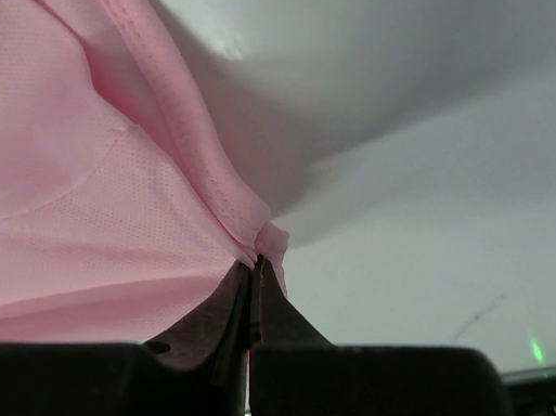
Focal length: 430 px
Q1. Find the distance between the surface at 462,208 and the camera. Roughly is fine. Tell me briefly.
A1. From the lens, the surface at 462,208 is about 18 cm away.

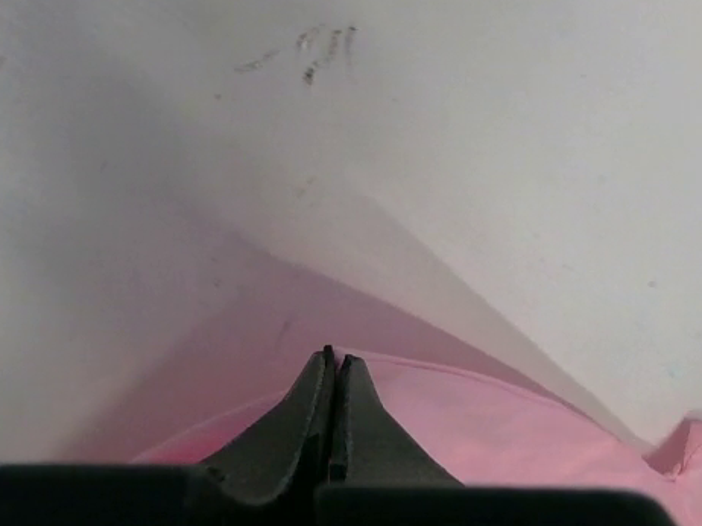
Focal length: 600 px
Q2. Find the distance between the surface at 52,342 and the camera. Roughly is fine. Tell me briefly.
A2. From the lens, the surface at 52,342 is about 20 cm away.

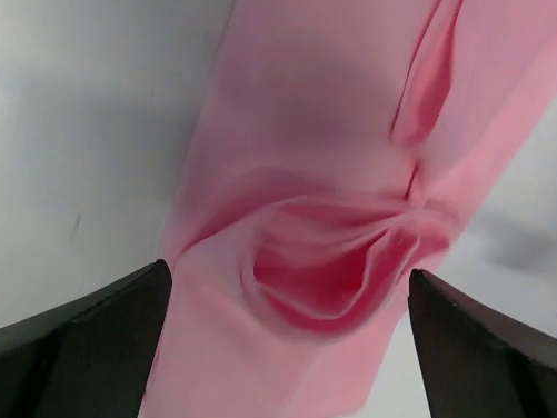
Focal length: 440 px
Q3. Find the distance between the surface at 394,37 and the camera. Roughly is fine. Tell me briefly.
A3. From the lens, the surface at 394,37 is about 20 cm away.

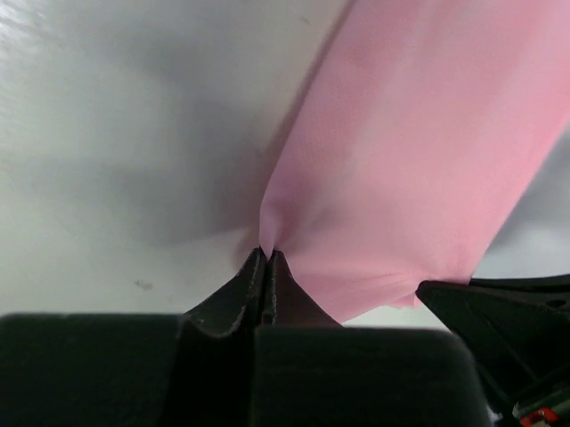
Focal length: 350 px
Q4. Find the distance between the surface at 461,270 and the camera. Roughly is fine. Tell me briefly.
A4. From the lens, the surface at 461,270 is about 22 cm away.

